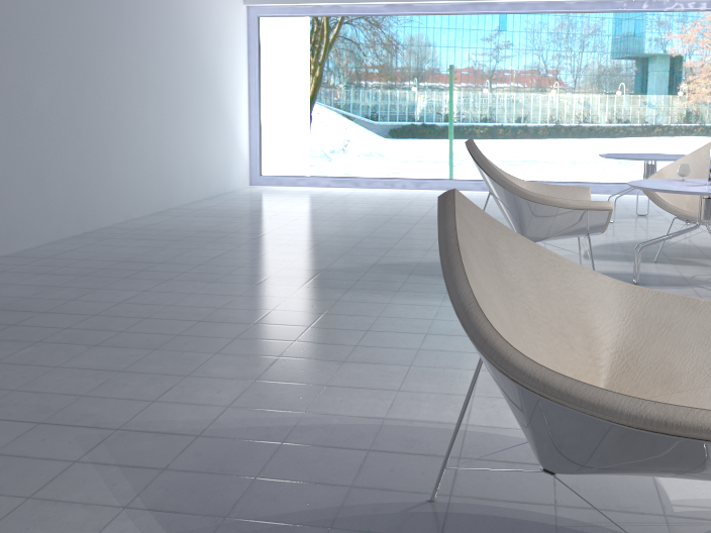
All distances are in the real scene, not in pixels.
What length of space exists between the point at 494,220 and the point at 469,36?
951 centimetres

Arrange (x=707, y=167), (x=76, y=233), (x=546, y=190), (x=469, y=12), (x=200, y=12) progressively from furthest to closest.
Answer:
(x=469, y=12) > (x=200, y=12) > (x=76, y=233) > (x=707, y=167) > (x=546, y=190)

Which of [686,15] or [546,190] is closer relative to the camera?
[546,190]

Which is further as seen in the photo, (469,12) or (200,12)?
(469,12)

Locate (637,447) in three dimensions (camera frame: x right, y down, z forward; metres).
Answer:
(0.48, 0.31, 1.52)

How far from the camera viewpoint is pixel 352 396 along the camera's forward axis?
2.94 m

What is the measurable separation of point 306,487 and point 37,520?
64 cm

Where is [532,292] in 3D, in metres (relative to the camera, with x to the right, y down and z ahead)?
(0.41, 0.06, 2.10)

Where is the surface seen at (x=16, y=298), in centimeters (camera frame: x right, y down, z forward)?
(-165, 16, 436)

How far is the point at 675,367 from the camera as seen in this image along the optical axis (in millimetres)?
2106

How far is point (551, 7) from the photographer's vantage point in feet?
30.6

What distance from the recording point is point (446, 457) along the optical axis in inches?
83.9

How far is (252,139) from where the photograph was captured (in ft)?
33.6

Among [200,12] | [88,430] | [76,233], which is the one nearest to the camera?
[88,430]

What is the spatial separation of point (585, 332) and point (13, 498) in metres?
1.44

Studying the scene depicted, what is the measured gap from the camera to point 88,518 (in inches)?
81.4

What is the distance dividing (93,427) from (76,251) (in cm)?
328

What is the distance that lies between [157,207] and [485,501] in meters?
6.09

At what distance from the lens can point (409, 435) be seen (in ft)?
8.52

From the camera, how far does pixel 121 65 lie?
703 cm

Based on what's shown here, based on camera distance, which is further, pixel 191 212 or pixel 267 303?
pixel 191 212

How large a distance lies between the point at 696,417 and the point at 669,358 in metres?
0.74

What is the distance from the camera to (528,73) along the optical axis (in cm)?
1107
